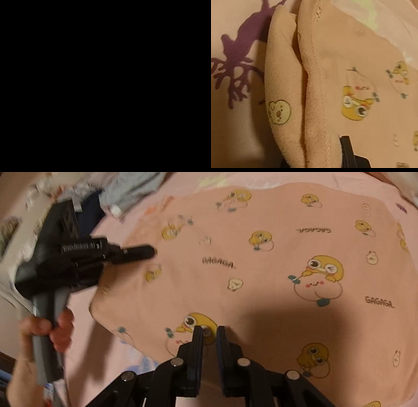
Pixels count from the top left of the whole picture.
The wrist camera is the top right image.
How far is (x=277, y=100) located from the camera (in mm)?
101

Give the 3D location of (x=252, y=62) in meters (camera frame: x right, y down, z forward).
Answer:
(-0.042, -0.015, 0.124)

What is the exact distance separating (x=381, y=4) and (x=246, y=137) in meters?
0.245

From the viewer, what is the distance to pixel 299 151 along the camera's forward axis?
0.291 ft

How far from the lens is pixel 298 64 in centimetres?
11.5

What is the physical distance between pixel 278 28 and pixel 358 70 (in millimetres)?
76

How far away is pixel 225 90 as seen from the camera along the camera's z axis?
109 mm

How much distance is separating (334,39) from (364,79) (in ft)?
0.140

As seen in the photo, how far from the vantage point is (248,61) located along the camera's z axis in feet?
0.401

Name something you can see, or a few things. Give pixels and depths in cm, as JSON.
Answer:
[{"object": "peach garment", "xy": [390, 97], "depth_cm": 17.9}]

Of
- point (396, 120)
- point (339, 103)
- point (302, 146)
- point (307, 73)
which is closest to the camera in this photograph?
point (302, 146)

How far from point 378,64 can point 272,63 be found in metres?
0.113

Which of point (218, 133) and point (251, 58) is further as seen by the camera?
point (251, 58)

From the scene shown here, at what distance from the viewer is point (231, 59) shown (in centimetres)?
11.6

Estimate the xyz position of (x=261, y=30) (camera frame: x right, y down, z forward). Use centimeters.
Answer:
(-3.9, -4.0, 13.5)

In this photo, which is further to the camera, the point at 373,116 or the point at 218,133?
the point at 373,116

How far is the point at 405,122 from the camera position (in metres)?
0.186

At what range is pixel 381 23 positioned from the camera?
9.09 inches
